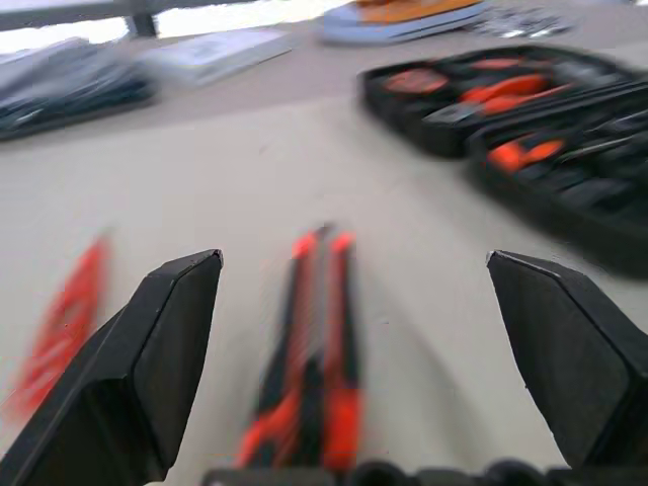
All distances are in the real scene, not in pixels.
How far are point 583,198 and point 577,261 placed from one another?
0.124 ft

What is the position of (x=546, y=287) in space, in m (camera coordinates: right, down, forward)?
(0.045, 0.008, 0.078)

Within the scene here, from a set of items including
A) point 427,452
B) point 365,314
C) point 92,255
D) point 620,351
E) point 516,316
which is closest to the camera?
point 620,351

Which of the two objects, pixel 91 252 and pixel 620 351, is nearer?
pixel 620 351

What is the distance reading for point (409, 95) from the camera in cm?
30.7

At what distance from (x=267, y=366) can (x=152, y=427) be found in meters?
0.083

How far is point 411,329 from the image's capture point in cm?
16.2

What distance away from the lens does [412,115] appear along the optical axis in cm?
27.8

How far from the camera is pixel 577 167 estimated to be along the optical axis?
0.238 metres

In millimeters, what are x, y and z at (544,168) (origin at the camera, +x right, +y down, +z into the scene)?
(130, -46, 230)

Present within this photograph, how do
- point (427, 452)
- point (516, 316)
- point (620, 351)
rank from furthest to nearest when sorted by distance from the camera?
point (427, 452) > point (516, 316) > point (620, 351)

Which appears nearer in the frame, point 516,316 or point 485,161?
point 516,316

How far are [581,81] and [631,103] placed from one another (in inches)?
1.83

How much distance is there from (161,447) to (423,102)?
29.5 cm

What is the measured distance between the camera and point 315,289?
176 millimetres

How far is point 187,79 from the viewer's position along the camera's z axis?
16.66 inches

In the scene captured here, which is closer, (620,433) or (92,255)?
(620,433)

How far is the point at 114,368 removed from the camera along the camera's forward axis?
0.058 metres

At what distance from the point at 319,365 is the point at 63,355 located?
0.329 ft

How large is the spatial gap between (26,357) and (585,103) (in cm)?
37.3

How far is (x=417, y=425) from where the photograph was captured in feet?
0.428

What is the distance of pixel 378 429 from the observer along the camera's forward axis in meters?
0.129

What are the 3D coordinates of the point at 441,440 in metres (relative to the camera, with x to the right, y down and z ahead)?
(0.039, 0.062, 0.127)
